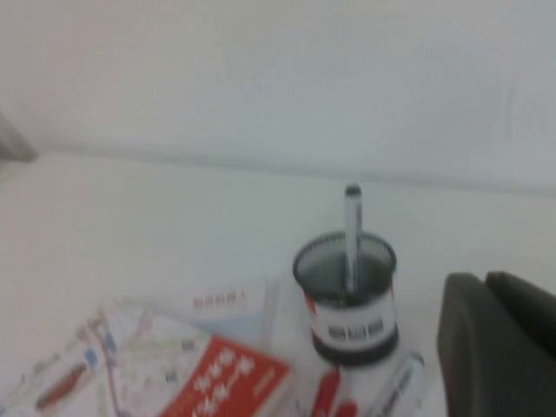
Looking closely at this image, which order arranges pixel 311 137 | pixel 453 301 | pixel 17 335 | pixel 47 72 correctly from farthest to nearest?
pixel 47 72, pixel 311 137, pixel 17 335, pixel 453 301

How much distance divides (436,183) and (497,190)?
0.254 feet

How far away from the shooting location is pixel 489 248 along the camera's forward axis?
60.6 cm

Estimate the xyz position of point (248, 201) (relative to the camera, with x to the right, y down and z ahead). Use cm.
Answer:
(-3.4, -1.9, 80.2)

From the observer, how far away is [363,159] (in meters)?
0.762

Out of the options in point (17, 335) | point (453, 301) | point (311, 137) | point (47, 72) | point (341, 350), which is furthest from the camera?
point (47, 72)

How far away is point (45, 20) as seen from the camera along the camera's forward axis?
86.4 centimetres

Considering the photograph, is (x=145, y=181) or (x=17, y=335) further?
(x=145, y=181)

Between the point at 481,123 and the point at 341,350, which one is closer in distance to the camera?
the point at 341,350

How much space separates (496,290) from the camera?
0.339ft

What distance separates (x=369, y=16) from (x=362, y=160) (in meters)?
0.206

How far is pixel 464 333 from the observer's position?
0.321 ft

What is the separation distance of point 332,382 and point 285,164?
42.1cm

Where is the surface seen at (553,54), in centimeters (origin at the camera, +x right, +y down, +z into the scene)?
(30.3, -17.2, 56.7)

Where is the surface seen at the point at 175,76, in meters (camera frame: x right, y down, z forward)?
(-0.147, -0.215, 0.816)

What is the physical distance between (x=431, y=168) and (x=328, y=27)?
23.3 centimetres

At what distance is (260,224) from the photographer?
2.429ft

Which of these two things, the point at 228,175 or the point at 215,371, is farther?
the point at 228,175

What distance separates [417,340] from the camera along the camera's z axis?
51.1 centimetres

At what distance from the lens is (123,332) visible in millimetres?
593

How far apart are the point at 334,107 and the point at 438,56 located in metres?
0.157

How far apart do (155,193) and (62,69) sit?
271mm

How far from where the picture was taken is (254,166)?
0.861m
